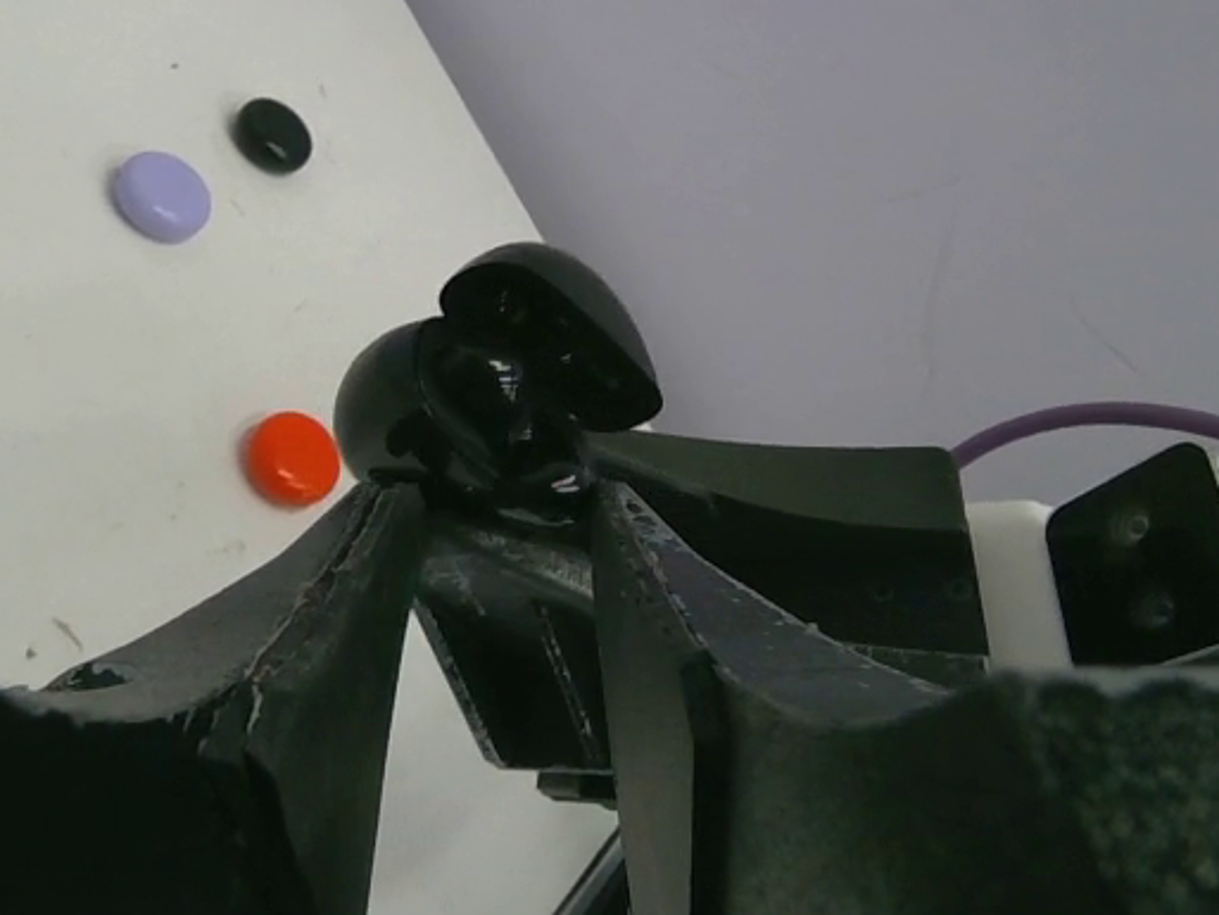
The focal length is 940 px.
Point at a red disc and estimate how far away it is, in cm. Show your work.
Pixel: (291, 450)
Opposite edges: (293, 412), (293, 505)
Size in the image = 505 - 412 = 93 px
True size ≈ 4.7 cm
Depth = focal length · true size / size in the image = 940 · 4.7 / 93 = 47.5 cm
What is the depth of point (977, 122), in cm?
61.2
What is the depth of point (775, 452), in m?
0.198
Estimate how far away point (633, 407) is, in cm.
16.2
